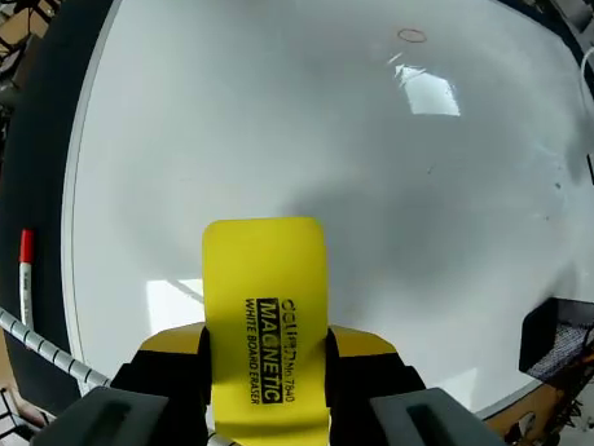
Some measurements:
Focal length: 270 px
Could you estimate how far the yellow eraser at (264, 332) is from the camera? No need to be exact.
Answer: 0.09 meters
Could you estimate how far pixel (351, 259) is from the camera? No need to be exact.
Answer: 0.20 meters
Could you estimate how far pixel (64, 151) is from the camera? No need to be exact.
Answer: 0.20 meters
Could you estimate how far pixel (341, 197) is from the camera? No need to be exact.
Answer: 0.21 meters
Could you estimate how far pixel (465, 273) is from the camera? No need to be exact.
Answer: 0.21 meters
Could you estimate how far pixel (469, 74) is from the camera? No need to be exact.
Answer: 0.23 meters
